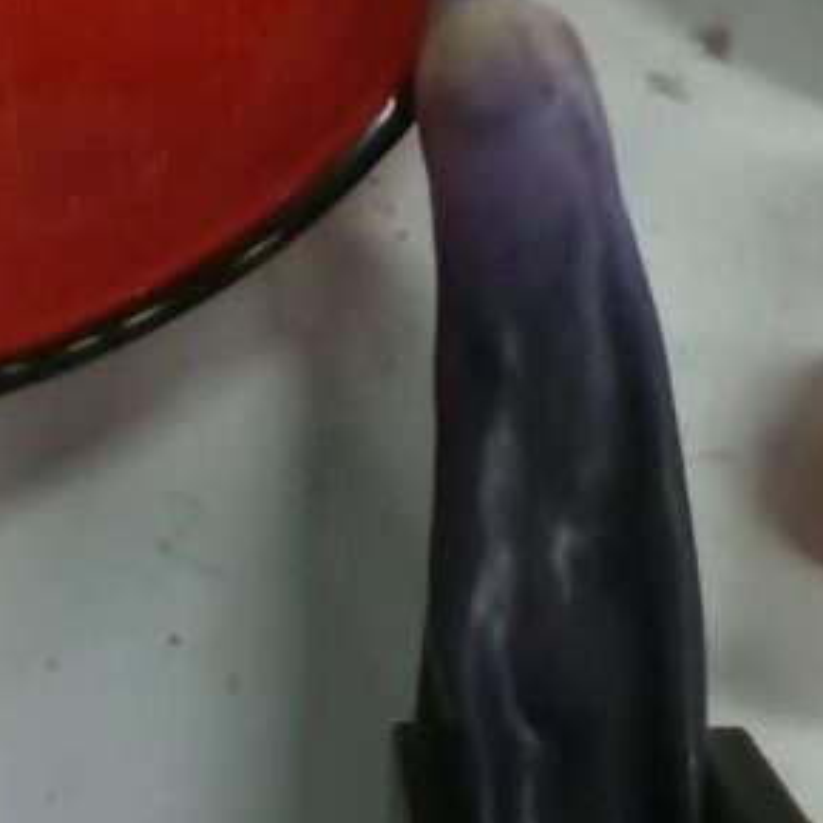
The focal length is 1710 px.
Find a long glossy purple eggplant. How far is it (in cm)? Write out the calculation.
Position in the image: (563, 577)
Endpoints: (434, 506), (681, 487)
Apparent size = sqrt((681 - 434)^2 + (506 - 487)^2) = 248 px
Actual size: about 2.5 cm
Depth = focal length * actual size / apparent size = 1710 * 2.5 / 248 = 17.2 cm
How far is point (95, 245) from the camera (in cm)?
26.8
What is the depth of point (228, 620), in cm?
25.4
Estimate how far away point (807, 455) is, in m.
0.259
